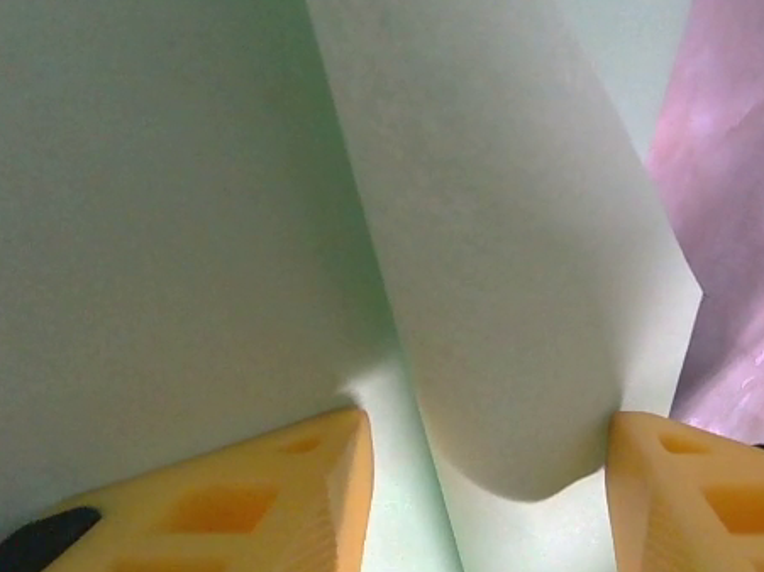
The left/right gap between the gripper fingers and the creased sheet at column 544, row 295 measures 0.7 centimetres right.
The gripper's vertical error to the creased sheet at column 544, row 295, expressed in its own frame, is 2.3 centimetres up.
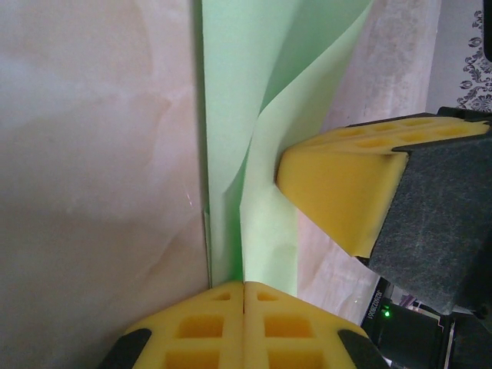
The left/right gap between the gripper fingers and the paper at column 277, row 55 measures 1.0 centimetres right.
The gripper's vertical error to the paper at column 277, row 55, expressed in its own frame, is 6.8 centimetres up.
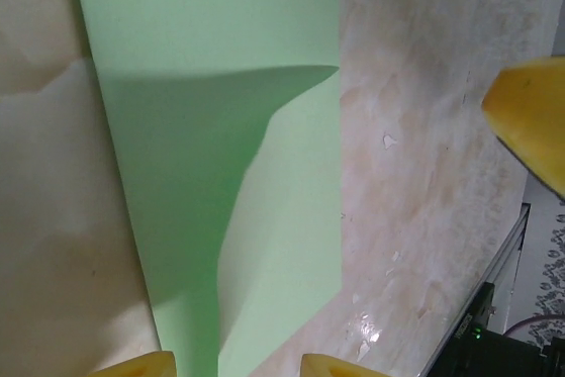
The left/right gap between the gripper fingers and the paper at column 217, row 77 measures 0.6 centimetres left.
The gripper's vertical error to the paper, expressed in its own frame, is 6.2 centimetres up.
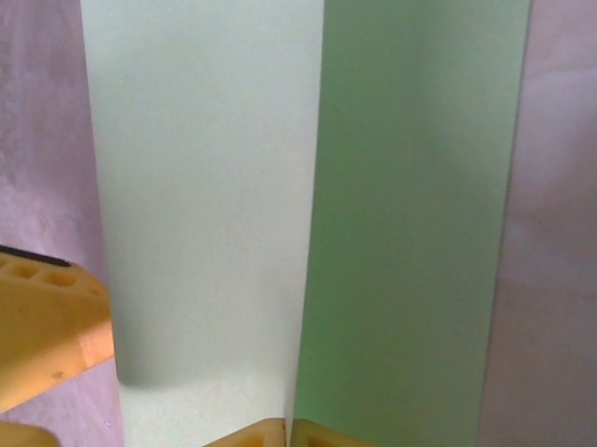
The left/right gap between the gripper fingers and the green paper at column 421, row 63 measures 2.2 centimetres right.
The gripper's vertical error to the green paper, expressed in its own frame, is 7.1 centimetres up.
